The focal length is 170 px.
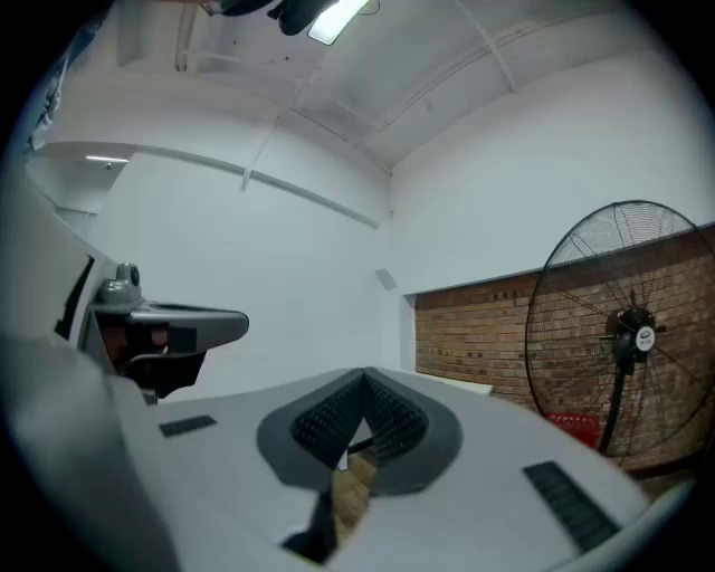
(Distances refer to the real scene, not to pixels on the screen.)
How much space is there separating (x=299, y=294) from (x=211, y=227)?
75.3cm

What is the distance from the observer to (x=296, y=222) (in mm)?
1210

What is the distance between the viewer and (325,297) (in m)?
1.252

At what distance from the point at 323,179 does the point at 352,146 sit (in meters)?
0.815

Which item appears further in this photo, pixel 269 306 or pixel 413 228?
pixel 413 228

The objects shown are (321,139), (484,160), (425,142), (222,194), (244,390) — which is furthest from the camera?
(425,142)

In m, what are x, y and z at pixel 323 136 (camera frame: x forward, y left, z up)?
(1.458, 0.436, 1.618)

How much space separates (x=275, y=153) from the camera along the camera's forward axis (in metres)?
1.114

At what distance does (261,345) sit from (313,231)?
3.002 ft

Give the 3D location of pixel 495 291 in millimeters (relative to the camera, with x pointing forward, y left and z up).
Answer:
(1029, -951, -44)

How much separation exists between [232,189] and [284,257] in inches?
25.75

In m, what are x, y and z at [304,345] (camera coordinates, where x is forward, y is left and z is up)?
(1.083, 0.405, -0.419)

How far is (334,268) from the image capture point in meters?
1.348

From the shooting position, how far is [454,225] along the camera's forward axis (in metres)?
1.214

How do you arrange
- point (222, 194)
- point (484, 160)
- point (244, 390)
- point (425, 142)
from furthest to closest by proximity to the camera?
point (425, 142) → point (484, 160) → point (222, 194) → point (244, 390)

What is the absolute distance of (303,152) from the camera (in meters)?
1.280

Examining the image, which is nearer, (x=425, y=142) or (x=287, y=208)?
(x=287, y=208)

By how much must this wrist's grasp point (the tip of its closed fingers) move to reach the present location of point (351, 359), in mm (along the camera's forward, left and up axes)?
(1171, 89, -542)

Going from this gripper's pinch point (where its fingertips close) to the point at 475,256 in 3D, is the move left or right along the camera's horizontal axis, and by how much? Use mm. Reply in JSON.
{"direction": "right", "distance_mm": 799}

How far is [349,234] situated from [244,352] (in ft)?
4.079

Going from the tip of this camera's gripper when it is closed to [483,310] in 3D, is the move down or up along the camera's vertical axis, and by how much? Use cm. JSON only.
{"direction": "down", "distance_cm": 13.3}

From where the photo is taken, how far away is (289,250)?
3.747 ft

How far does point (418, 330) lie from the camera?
1.516 m

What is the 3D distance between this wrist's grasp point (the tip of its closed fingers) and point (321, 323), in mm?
1148

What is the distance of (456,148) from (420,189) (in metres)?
0.555

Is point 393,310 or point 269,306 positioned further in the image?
point 393,310

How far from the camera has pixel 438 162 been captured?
1.400m
